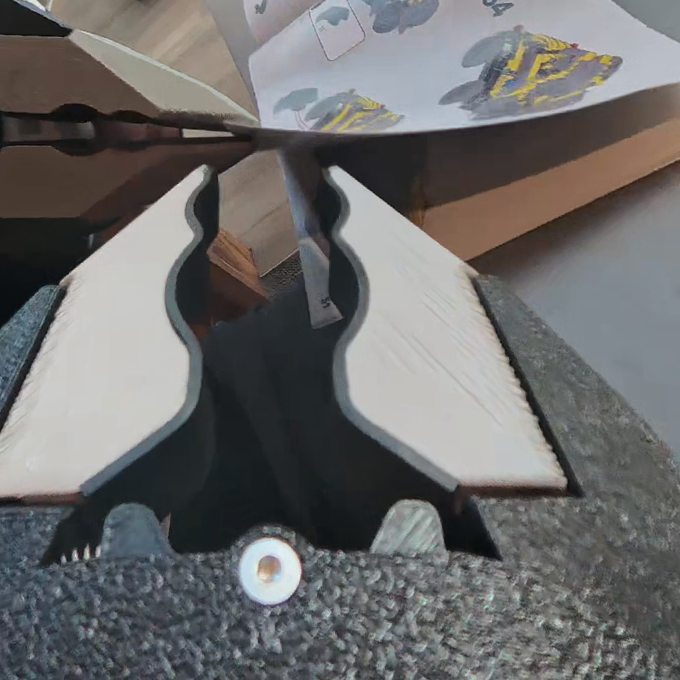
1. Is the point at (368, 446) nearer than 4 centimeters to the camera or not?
No
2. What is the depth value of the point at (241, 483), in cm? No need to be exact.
Roughly 26 centimeters.
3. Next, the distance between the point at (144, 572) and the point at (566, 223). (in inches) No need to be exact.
About 5 inches apart.
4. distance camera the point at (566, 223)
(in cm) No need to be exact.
I'd estimate 15 centimeters.
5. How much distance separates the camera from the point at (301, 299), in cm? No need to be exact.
34 centimeters.
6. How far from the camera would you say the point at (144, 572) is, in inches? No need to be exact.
That's 2 inches.
